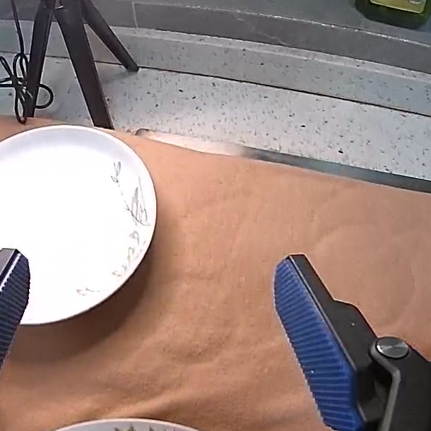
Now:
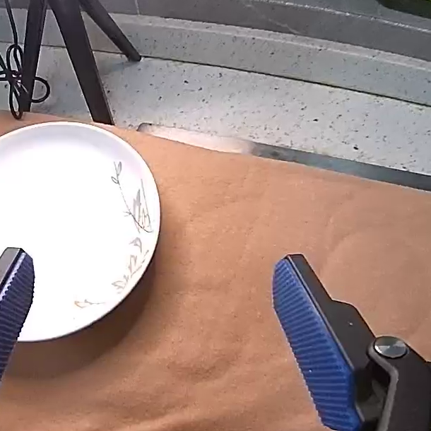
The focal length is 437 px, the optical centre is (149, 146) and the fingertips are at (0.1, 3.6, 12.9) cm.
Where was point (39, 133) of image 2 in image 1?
[42, 136]
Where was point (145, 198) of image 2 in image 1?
[142, 195]
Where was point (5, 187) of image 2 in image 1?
[10, 186]
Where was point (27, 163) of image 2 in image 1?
[30, 163]
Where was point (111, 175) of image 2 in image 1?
[111, 174]
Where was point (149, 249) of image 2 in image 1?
[146, 241]
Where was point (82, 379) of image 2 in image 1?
[82, 361]
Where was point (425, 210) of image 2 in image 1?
[407, 208]
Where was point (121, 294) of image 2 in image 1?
[119, 282]
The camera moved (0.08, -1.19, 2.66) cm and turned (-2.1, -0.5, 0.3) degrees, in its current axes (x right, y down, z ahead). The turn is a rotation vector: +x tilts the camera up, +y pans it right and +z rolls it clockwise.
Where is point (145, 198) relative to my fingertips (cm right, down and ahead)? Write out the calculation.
Match in image 1: (142, 195)
Lens distortion: small
With the camera's turn undone = (142, 195) rotated by (2.1, 0.5, -0.3) degrees = (146, 179)
Parallax in y = 179 - 198 = -19 px
Pixels from centre = 179 - 146 = 33 px
Depth = (focal length * move down - pixels from centre * move ahead) / parallax = (437 * (-1.19) - 33 * 2.66) / (-19) = (-520.03 - 87.78) / (-19) = -607.81 / (-19) = 32.0 cm
Right of the camera = (x - centre x) * depth / focal length = (145 - 149) * 32.0 / 437 = -0.3 cm
Down from the camera = (y - centre y) * depth / focal length = (198 - 146) * 32.0 / 437 = 3.8 cm
From the fingertips = (right, down, depth) - fingertips = (-0.3, 3.8, 32.0) - (0.1, 3.6, 12.9) = (-0.4, 0.2, 19.1) cm
Between the fingers? no
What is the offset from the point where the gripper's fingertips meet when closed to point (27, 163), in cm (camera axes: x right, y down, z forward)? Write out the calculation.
Match in image 1: (30, 163)
Lens distortion: small
With the camera's turn undone = (30, 163) rotated by (2.1, 0.5, -0.3) degrees = (34, 148)
Parallax in y = 148 - 163 = -15 px
Pixels from centre = 148 - 146 = 2 px
Depth = (focal length * move down - pixels from centre * move ahead) / parallax = (437 * (-1.19) - 2 * 2.66) / (-15) = (-520.03 - 5.32) / (-15) = -525.35 / (-15) = 35.0 cm
Right of the camera ~ -10.0 cm
Down from the camera ~ 1.4 cm
From the fingertips = (right, down, depth) - fingertips = (-10.0, 1.4, 35.0) - (0.1, 3.6, 12.9) = (-10.1, -2.2, 22.1) cm
Between the fingers? no
